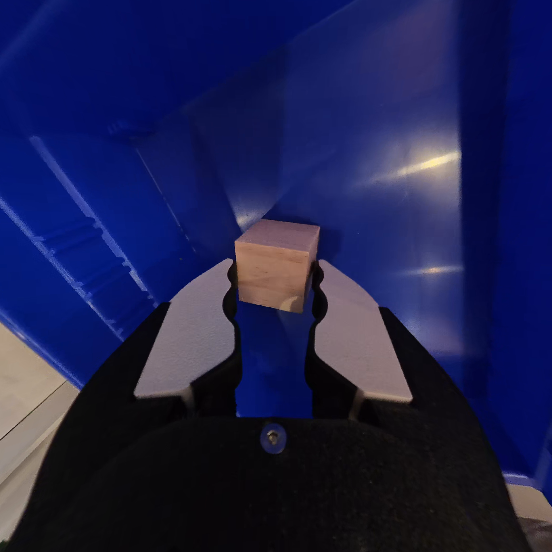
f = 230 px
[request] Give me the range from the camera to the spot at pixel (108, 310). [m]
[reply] 0.118 m.
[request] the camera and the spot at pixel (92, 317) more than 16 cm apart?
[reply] Nope.
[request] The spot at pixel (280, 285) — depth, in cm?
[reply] 12.4 cm.
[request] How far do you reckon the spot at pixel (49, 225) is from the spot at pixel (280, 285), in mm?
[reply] 108 mm.
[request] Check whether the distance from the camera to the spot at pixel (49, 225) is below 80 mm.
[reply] Nope.
